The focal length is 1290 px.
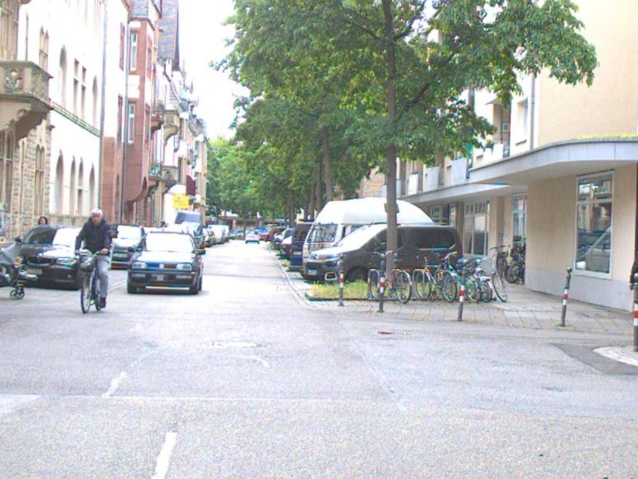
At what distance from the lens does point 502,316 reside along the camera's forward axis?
967 inches

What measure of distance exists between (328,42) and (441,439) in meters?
25.3

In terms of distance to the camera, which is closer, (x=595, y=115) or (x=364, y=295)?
(x=364, y=295)

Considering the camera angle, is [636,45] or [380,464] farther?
[636,45]

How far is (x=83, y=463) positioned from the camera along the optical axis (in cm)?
823

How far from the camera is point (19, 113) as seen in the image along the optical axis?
34.3 metres

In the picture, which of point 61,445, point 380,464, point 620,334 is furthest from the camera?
point 620,334

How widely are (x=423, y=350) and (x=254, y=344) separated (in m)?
2.12

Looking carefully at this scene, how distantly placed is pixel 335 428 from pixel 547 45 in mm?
21471

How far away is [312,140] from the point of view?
203 feet

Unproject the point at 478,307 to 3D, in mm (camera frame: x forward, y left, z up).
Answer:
(26909, -3355, -1367)

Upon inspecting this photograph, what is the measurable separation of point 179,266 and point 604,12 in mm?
18821

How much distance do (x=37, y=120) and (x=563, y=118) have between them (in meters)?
16.7

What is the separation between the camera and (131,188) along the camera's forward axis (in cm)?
6845

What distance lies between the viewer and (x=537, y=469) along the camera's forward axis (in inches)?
324

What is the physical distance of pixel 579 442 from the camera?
945 cm

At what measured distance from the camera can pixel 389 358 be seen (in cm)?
1502

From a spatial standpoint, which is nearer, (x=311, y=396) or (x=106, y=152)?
(x=311, y=396)

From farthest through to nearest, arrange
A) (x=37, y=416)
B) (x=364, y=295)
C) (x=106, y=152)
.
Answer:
(x=106, y=152) > (x=364, y=295) > (x=37, y=416)

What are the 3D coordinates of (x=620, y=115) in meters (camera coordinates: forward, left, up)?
(42.06, -9.99, 3.93)

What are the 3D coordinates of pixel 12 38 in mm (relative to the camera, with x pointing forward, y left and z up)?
(36396, 8488, 5313)

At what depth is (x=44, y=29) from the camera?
1684 inches

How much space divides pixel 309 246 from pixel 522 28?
10.1 meters
